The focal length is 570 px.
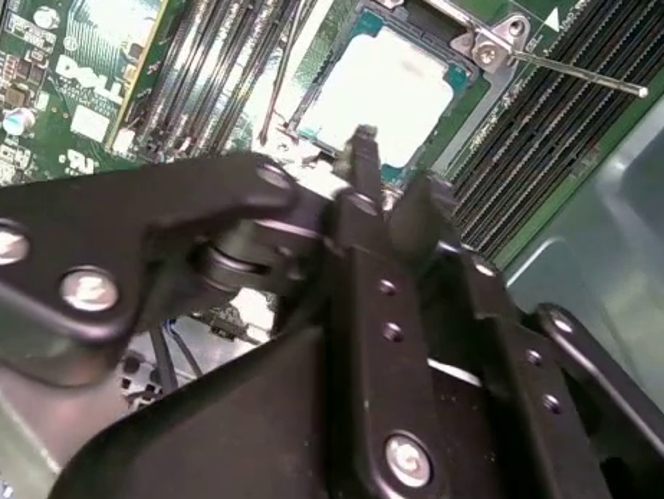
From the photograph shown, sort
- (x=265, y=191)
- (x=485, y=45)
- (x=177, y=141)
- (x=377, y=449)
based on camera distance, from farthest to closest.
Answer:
(x=177, y=141), (x=485, y=45), (x=265, y=191), (x=377, y=449)

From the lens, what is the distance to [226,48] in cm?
20.5

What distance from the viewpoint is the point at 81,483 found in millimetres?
54

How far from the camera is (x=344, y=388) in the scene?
0.072 m

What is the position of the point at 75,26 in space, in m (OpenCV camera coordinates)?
(-0.094, -0.082, 0.206)

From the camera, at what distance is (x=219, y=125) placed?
22.2 centimetres

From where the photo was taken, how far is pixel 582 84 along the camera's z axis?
0.206m

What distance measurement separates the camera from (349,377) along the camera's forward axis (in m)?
0.072

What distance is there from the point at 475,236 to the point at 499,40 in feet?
0.274

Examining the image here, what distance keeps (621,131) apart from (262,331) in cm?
18.5

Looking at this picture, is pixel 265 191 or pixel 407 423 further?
pixel 265 191

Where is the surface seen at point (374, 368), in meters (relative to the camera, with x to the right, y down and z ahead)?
(0.005, 0.015, 0.073)

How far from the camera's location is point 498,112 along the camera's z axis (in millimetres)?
215

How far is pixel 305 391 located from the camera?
7.5cm

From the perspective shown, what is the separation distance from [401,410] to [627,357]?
13.7cm

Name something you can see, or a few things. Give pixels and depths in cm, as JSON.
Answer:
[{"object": "thin lever", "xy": [577, 71], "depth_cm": 19.9}]

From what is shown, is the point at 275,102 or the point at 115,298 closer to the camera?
the point at 115,298
